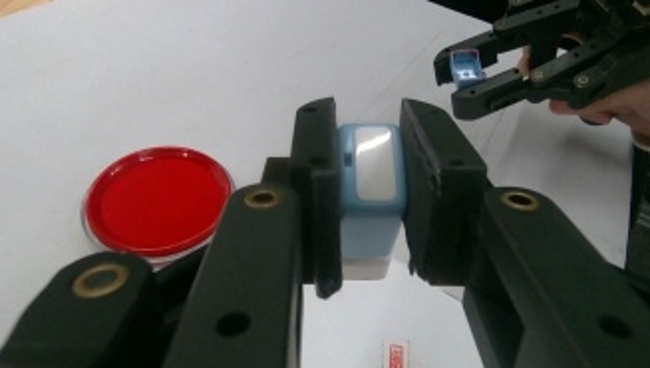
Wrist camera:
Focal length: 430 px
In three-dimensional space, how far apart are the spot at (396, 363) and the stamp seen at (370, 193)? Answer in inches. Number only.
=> 5
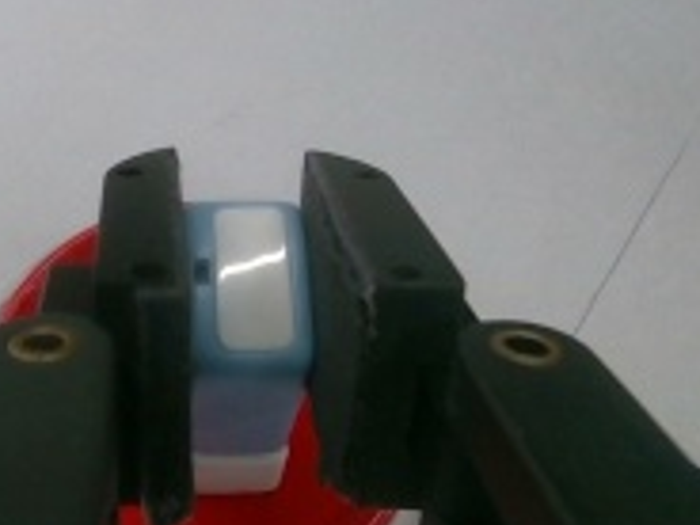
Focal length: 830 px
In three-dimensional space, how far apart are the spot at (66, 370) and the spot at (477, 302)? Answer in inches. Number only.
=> 4
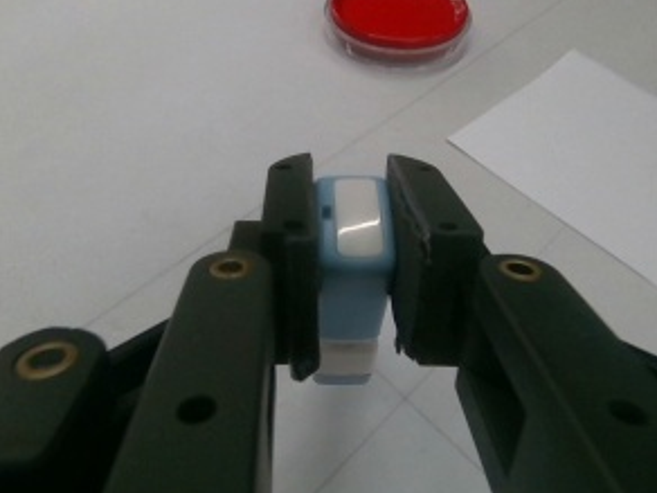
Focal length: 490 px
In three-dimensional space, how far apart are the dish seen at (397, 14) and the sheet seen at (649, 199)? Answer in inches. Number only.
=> 6
